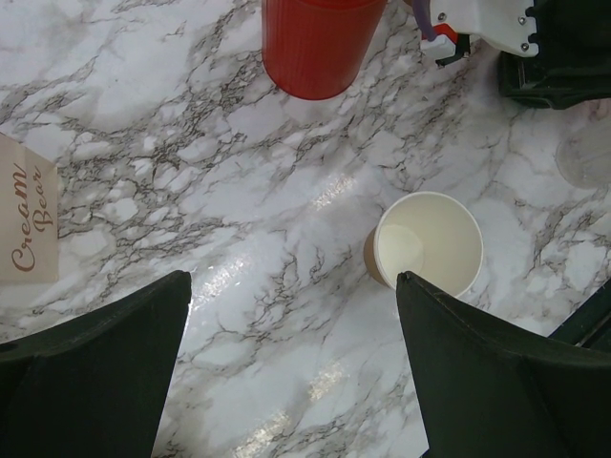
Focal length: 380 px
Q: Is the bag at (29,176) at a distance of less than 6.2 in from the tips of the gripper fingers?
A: no
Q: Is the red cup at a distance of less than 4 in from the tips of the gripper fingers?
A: no
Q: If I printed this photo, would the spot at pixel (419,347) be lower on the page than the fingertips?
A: yes
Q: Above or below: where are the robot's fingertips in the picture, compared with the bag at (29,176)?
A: below
